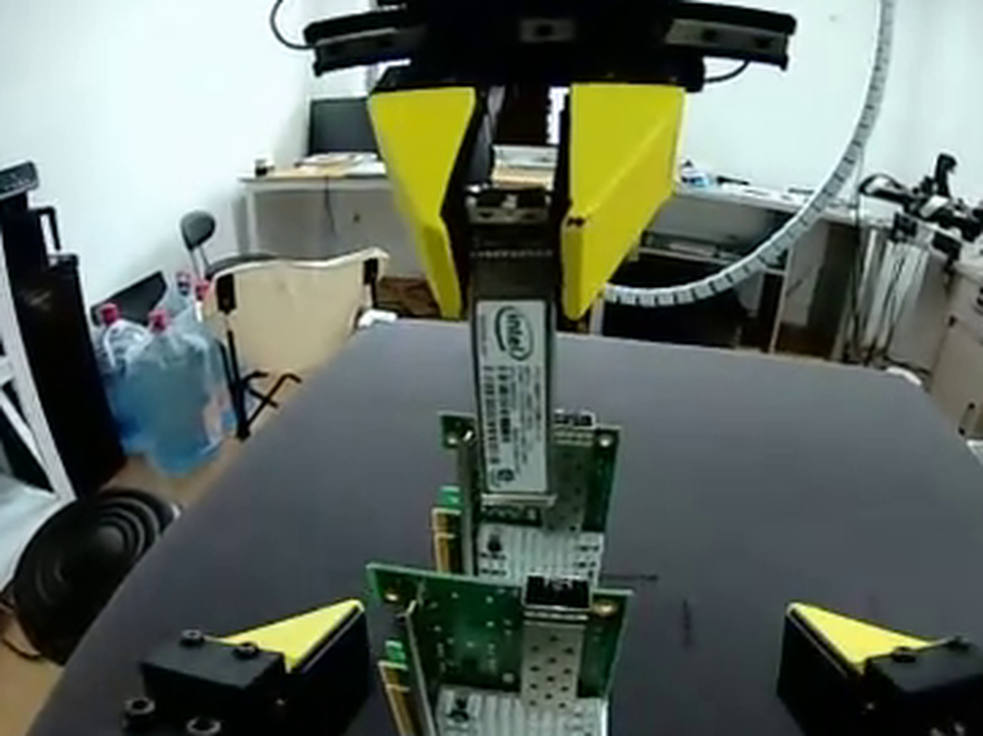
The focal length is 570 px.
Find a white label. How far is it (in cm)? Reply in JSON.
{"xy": [511, 324], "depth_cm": 9.0}
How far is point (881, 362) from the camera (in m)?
2.31
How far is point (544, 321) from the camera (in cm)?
9.0
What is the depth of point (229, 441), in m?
1.64
